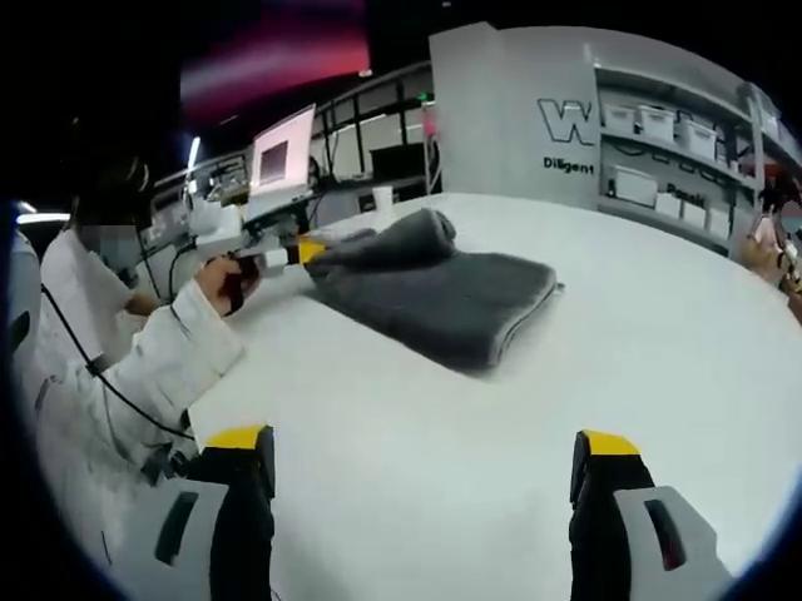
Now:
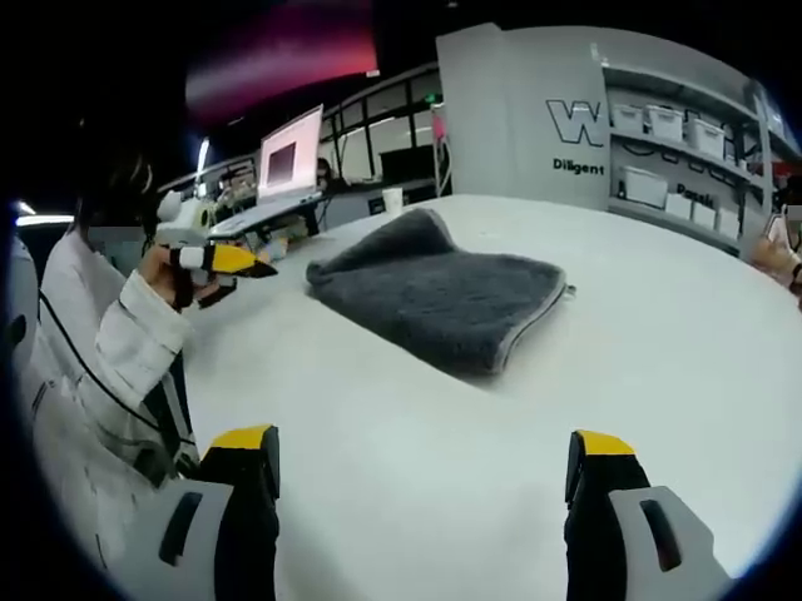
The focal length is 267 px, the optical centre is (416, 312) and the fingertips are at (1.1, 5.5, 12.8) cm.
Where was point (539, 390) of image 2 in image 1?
[532, 382]
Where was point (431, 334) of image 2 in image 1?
[428, 330]
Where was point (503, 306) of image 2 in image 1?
[496, 302]
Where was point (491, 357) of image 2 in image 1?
[486, 351]
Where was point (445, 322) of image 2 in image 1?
[441, 318]
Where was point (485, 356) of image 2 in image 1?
[480, 350]
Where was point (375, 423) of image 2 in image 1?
[374, 415]
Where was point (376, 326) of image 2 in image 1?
[373, 321]
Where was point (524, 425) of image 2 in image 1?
[518, 416]
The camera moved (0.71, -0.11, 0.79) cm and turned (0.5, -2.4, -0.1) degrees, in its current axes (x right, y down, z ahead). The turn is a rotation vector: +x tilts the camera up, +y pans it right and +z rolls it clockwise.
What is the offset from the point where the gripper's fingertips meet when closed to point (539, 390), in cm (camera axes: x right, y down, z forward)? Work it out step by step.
Match in image 1: (532, 382)
Lens distortion: too large to triangulate
Depth ~ 19.1 cm
Right of the camera ~ 9.9 cm
Down from the camera ~ 6.2 cm
Offset = (right, down, depth) - fingertips = (9.9, 6.2, 19.1) - (1.1, 5.5, 12.8) = (8.8, 0.7, 6.3) cm
Between the fingers? no
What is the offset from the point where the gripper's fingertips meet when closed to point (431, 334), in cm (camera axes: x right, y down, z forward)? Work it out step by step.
Match in image 1: (428, 330)
Lens distortion: small
Without the rotation = (428, 330) rotated by (-0.5, 2.4, 0.1) degrees = (439, 332)
Disparity in x = 439 - 431 = 8 px, too small to triangulate
Depth ~ 22.9 cm
Right of the camera ~ 1.4 cm
Down from the camera ~ 2.0 cm
Offset = (right, down, depth) - fingertips = (1.4, 2.0, 22.9) - (1.1, 5.5, 12.8) = (0.3, -3.5, 10.1) cm
Between the fingers? no
